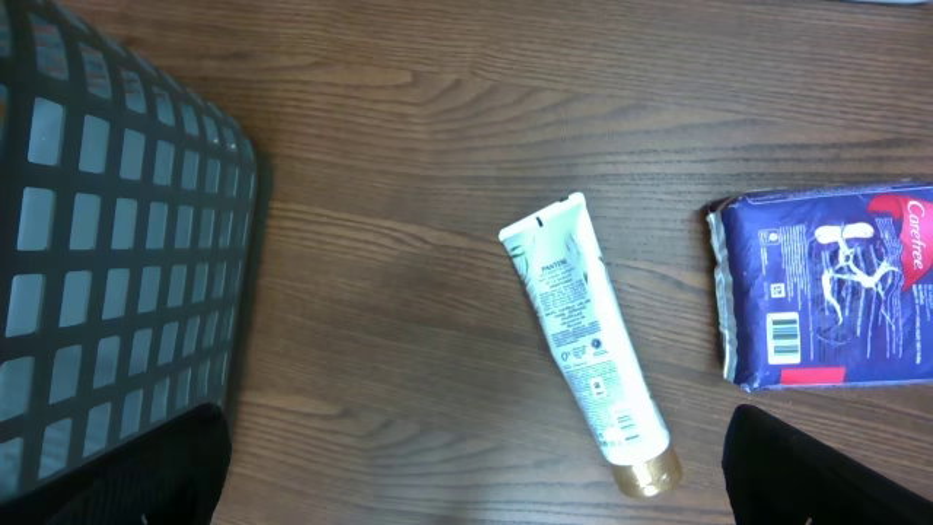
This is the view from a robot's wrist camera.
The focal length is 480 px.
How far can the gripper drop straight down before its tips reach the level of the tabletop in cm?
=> 28.6
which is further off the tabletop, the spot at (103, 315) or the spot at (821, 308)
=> spot at (103, 315)
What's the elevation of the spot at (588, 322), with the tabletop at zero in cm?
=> 4.1
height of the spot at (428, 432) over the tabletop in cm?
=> 0.0
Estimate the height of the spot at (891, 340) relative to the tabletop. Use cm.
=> 5.9
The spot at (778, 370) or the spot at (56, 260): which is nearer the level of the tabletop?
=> spot at (778, 370)
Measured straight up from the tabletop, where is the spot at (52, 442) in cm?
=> 19.2
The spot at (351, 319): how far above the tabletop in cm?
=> 0.0
